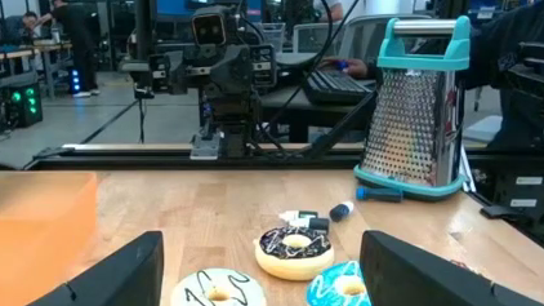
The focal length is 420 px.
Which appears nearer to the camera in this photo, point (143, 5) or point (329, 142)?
point (329, 142)

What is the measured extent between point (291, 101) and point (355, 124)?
28.7 cm

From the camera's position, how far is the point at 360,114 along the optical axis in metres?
0.78

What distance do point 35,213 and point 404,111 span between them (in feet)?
1.80

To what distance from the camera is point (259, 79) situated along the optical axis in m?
0.58

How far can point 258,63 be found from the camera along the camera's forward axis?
1.900 ft

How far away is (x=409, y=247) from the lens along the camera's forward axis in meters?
0.10

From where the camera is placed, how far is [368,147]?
0.69 metres

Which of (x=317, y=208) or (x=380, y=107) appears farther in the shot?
(x=380, y=107)

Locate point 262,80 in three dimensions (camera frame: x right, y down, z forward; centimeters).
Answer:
(-1.5, -9.9, 58.2)

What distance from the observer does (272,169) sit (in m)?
0.76

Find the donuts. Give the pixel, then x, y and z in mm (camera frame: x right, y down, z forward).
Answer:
[219,302], at (-44, 125, 342)

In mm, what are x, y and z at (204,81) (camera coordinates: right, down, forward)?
(-96, -98, 580)

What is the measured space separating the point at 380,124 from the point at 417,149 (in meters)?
0.07

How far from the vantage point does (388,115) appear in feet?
2.19

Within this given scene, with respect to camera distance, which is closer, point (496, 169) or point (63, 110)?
point (496, 169)

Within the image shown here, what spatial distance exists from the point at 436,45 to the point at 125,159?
54.3 centimetres

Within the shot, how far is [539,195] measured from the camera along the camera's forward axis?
819 mm
